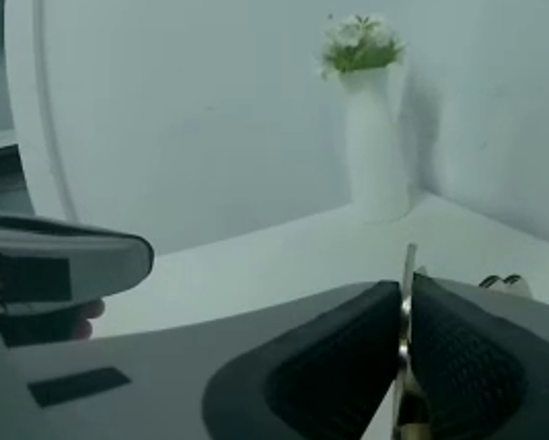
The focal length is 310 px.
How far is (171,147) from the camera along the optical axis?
3.281ft

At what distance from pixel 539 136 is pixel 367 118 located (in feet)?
0.770

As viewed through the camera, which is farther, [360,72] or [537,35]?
[360,72]

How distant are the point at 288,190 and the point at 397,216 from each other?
65.4 cm

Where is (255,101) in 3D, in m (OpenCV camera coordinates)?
(-0.074, -0.360, 0.972)

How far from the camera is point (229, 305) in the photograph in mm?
396

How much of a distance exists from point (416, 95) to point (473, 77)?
0.158m

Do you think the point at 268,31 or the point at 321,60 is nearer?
the point at 321,60

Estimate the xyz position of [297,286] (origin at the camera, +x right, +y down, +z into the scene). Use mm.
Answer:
(24, 78, 388)

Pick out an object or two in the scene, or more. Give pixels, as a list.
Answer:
- thin metal clip (408,303)

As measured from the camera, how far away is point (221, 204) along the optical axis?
1079mm

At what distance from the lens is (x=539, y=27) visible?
7.64 inches

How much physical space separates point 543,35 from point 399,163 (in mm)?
270

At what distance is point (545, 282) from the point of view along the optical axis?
238 millimetres

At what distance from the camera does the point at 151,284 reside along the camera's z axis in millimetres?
474

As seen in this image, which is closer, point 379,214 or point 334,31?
point 334,31

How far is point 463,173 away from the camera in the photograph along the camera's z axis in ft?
1.354

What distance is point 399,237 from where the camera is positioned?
0.410m
